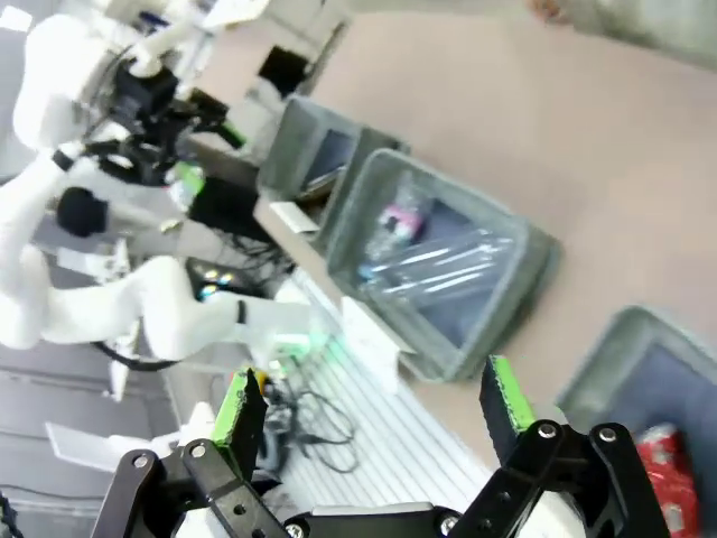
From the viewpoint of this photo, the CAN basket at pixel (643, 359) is 35.0 cm away.
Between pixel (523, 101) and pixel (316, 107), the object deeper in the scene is pixel (316, 107).
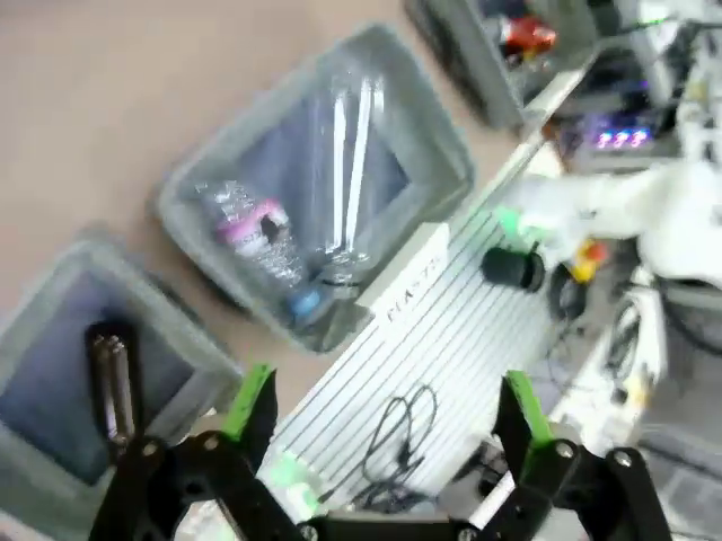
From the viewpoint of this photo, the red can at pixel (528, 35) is 50.6 cm away.
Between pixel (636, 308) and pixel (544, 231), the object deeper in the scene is pixel (636, 308).
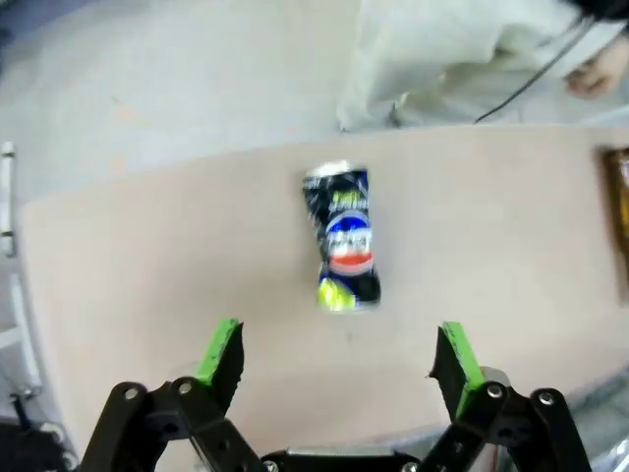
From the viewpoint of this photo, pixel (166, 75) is 109.2 cm away.
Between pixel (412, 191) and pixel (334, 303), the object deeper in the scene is pixel (412, 191).
